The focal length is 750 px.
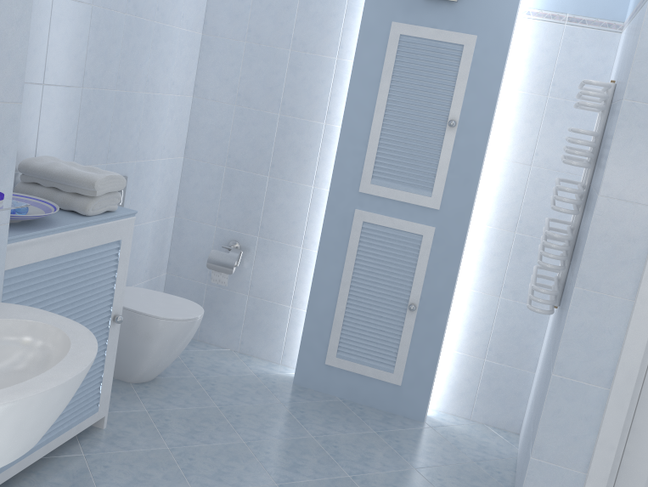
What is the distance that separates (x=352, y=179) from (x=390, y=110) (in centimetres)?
38

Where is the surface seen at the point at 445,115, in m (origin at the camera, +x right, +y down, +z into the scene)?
(0.56, -0.60, 3.49)

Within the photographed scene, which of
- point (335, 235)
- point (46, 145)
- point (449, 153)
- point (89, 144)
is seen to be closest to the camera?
point (46, 145)

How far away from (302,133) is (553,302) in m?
1.63

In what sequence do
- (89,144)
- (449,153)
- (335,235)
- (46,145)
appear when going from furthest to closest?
(335,235) > (449,153) > (89,144) > (46,145)

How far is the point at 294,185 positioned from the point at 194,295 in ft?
2.84

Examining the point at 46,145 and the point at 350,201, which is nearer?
the point at 46,145

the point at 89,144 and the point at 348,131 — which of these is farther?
the point at 348,131

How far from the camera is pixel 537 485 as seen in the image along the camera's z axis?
2.82 meters

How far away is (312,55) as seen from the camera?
3836mm

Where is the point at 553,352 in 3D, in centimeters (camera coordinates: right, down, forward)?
(89, 42, 292)

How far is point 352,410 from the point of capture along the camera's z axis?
3729mm

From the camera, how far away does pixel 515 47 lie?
11.6 feet

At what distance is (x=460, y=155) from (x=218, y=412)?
64.1 inches

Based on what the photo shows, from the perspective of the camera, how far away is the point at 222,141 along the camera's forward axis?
4.05 m

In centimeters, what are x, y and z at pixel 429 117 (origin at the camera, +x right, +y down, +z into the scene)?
(49, -59, 352)

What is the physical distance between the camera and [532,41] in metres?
3.53

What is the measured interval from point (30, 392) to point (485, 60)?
2.58 metres

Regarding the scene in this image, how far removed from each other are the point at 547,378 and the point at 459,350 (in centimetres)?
97

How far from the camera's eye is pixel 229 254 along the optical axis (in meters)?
4.00

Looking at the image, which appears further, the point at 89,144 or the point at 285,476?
the point at 89,144

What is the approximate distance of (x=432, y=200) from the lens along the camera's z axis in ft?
11.7

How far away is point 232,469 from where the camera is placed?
298cm
